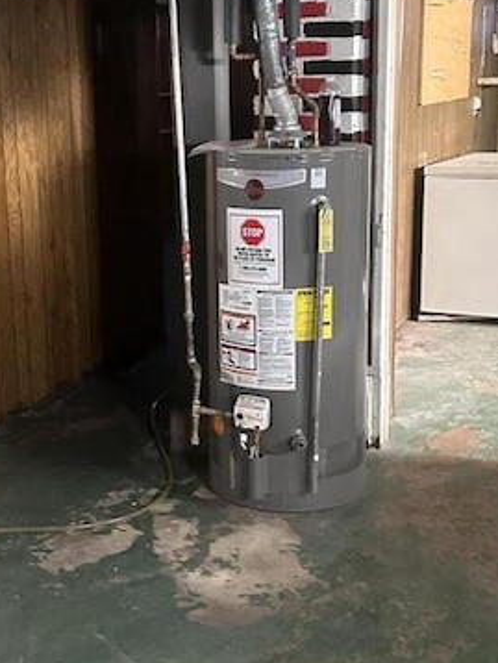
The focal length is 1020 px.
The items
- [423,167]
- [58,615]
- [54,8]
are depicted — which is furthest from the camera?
[423,167]

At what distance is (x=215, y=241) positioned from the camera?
3.49m

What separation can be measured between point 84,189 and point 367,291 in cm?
175

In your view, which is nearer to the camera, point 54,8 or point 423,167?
point 54,8

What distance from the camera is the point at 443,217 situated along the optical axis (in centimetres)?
579

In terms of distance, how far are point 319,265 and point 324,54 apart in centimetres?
97

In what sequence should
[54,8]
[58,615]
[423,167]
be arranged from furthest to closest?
[423,167]
[54,8]
[58,615]

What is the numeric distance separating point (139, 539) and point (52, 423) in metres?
1.20

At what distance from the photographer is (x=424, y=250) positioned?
19.3ft

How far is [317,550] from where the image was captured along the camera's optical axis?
3.31 m

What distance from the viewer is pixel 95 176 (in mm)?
5012

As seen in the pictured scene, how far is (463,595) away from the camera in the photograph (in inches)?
119

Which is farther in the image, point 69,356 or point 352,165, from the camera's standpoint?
point 69,356

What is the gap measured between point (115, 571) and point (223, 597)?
0.37 meters

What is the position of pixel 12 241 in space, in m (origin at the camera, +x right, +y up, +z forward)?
(-1.05, 0.40, 4.47)

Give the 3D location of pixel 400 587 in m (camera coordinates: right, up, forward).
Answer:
(0.45, -0.76, 3.07)

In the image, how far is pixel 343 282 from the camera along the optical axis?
11.4 feet

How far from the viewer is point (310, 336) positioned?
344 centimetres

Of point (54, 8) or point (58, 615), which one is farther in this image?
point (54, 8)

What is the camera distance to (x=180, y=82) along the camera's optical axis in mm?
3657

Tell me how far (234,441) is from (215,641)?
90 cm

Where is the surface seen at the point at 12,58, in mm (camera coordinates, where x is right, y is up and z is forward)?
(-1020, 1175, 4323)

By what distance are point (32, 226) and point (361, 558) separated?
7.32 ft
